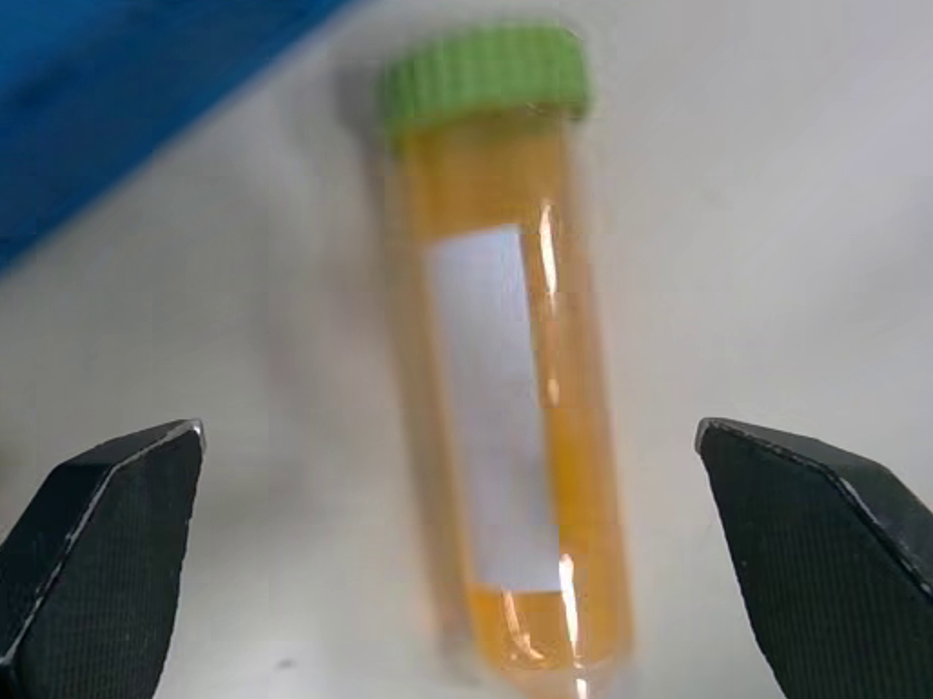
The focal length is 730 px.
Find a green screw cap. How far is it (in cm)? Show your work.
Pixel: (487, 69)
Edges: (380, 88), (585, 65)
Span in the image = √((585 - 380)² + (88 - 65)²) = 206 px
True span ≈ 3.5 cm
Distance from the camera = focal length · true span / span in the image = 730 · 3.5 / 206 = 12.4 cm
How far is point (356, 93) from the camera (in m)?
0.14
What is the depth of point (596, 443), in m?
0.14
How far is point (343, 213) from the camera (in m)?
0.15
